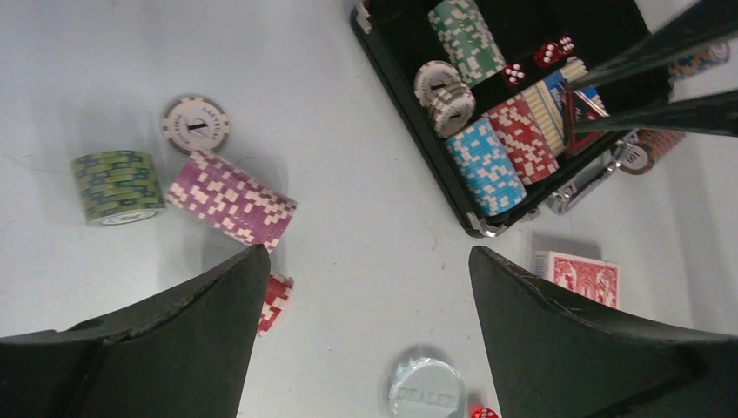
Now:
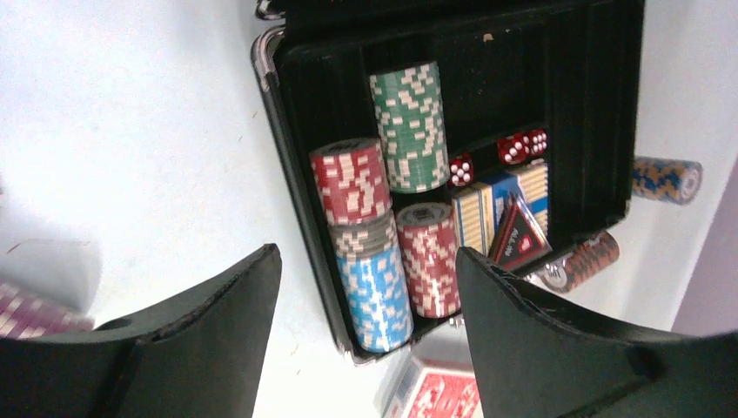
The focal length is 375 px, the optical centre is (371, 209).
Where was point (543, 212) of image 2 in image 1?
[596, 97]
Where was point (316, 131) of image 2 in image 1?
[404, 61]
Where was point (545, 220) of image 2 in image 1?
[599, 102]
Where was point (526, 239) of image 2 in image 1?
[590, 116]
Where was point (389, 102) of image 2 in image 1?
[446, 22]
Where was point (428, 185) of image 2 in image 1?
[494, 69]
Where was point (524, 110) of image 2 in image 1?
[545, 31]
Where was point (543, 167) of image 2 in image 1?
[578, 61]
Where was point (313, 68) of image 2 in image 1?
[391, 23]
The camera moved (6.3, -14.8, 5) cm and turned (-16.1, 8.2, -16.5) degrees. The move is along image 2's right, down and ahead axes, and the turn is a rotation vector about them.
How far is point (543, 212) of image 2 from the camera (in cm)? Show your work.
In image 1: (596, 97)
Lens distortion: small
Without the rotation = (596, 97) rotated by (16.1, -8.2, 16.5) degrees = (585, 52)
Shift in y = 52 - 212 = -160 px
Pixels from centre = 52 - 209 = -157 px
Depth = (focal length × move down - pixels from centre × move ahead) / shift = (375 × (-14.8) - (-157) × 5) / (-160) = (-5550 - (-785)) / (-160) = -4765 / (-160) = 29.8 cm
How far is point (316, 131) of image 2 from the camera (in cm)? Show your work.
In image 1: (404, 61)
Lens distortion: small
Without the rotation = (404, 61) rotated by (16.1, -8.2, 16.5) degrees = (415, -65)
Shift in y = -65 - 131 = -196 px
Pixels from centre = -65 - 209 = -274 px
Depth = (focal length × move down - pixels from centre × move ahead) / shift = (375 × (-14.8) - (-274) × 5) / (-196) = (-5550 - (-1370)) / (-196) = -4180 / (-196) = 21.3 cm
